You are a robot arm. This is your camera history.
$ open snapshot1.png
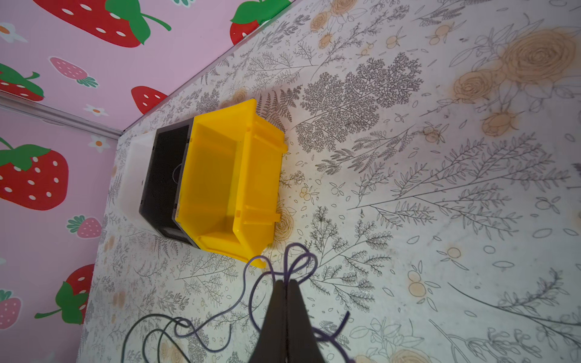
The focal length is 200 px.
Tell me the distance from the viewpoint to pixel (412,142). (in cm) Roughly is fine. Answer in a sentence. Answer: Pixel (412,142) has a depth from the camera of 20cm.
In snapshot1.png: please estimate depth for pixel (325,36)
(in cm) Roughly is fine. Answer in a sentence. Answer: The z-distance from the camera to pixel (325,36) is 29cm.
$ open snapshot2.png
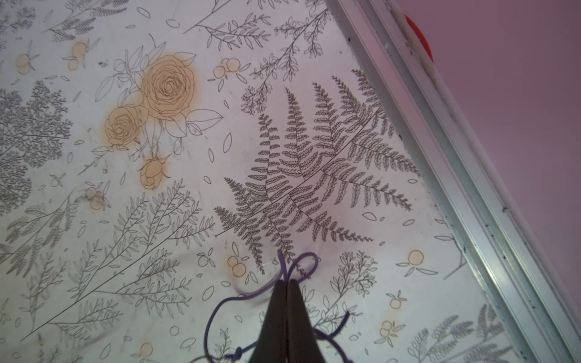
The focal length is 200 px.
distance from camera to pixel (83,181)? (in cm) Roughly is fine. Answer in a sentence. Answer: From where the picture was taken, pixel (83,181) is about 14cm away.
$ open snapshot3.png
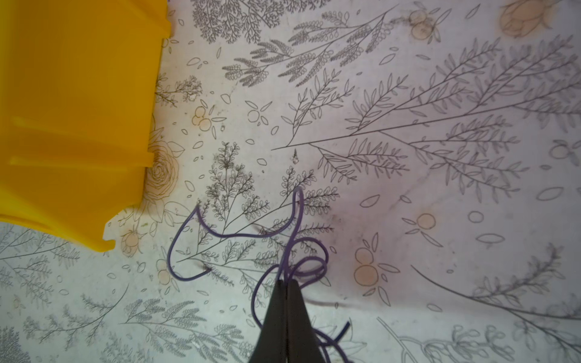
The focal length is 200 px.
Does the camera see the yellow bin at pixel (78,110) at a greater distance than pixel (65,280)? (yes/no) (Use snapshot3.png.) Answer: no
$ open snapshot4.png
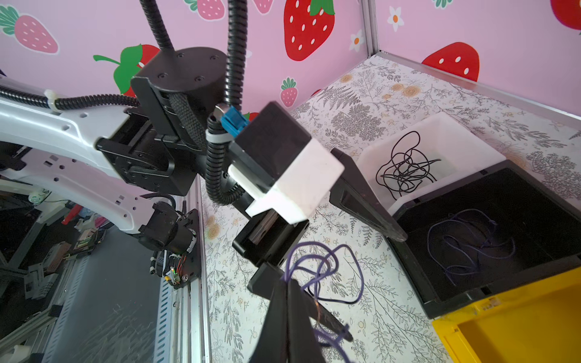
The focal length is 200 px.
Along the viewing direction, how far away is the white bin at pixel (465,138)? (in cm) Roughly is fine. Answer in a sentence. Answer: Relative to the camera, the white bin at pixel (465,138) sits at a depth of 31cm.
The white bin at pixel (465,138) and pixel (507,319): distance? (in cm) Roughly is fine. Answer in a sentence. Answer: In the real scene, the white bin at pixel (465,138) and pixel (507,319) are separated by 23cm, point to point.
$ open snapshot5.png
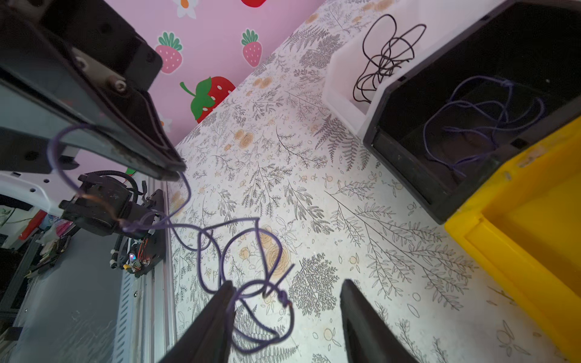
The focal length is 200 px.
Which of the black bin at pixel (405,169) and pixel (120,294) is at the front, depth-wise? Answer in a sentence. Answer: Of the two, the black bin at pixel (405,169) and pixel (120,294), the one nearest the camera is the black bin at pixel (405,169).
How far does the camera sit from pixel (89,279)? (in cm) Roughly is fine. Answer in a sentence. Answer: The distance between the lens and pixel (89,279) is 48cm.
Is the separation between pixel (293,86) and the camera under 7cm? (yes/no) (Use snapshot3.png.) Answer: no
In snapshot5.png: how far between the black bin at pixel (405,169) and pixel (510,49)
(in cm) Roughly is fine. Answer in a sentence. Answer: The real-world distance between the black bin at pixel (405,169) and pixel (510,49) is approximately 17cm.
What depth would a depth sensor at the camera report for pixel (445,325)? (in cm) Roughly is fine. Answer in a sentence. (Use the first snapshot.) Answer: Relative to the camera, pixel (445,325) sits at a depth of 16cm.
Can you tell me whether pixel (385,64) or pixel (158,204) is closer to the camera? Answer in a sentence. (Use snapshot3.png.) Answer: Comparing how far pixel (385,64) and pixel (158,204) are from the camera, the nearer is pixel (385,64).
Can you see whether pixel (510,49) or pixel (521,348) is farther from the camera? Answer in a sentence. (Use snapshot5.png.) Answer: Comparing pixel (510,49) with pixel (521,348), the object at greater depth is pixel (510,49).
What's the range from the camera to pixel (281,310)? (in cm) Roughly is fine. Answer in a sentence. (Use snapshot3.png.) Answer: From the look of it, pixel (281,310) is 7cm from the camera.
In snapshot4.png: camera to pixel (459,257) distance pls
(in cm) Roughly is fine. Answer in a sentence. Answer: Looking through the camera, pixel (459,257) is about 29cm away.
